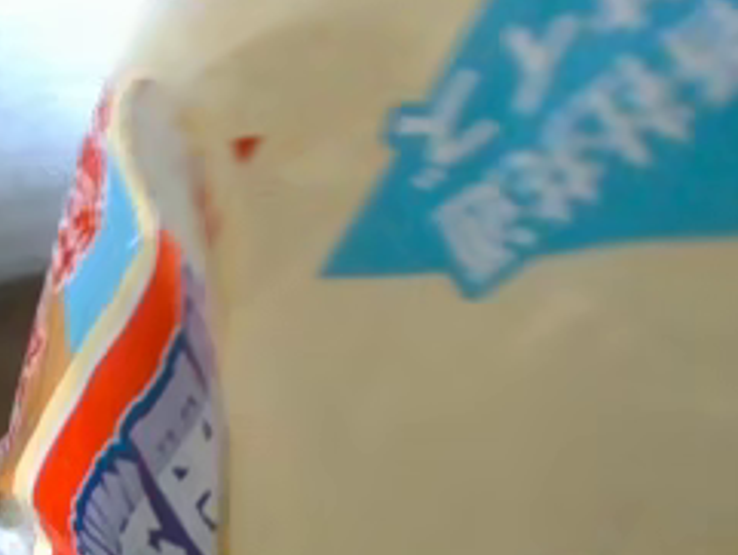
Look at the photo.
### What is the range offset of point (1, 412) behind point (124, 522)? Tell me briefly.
Just about 15.4 in.

